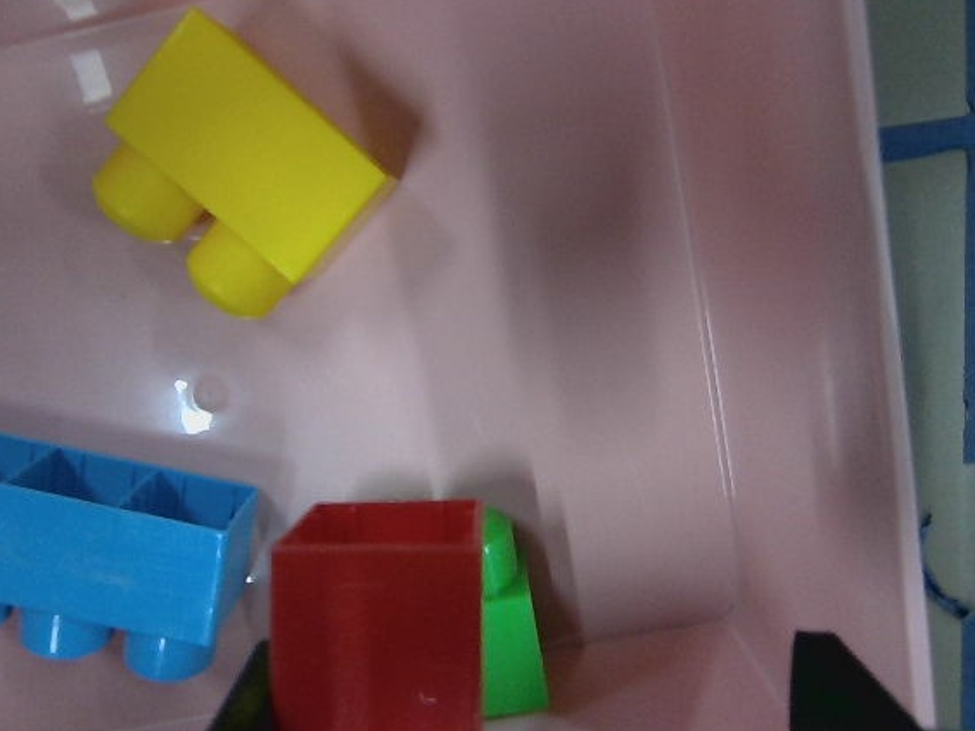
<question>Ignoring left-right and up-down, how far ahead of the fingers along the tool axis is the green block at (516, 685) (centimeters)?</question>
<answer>7.2 cm</answer>
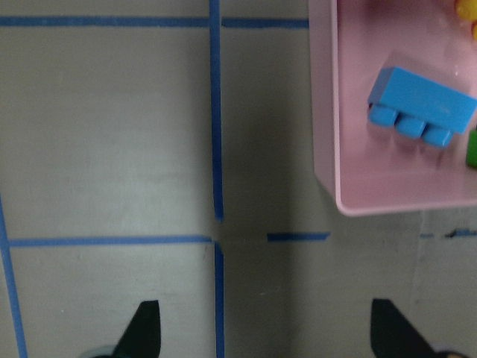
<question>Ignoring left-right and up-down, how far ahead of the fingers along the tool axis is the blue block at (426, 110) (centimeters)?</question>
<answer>17.7 cm</answer>
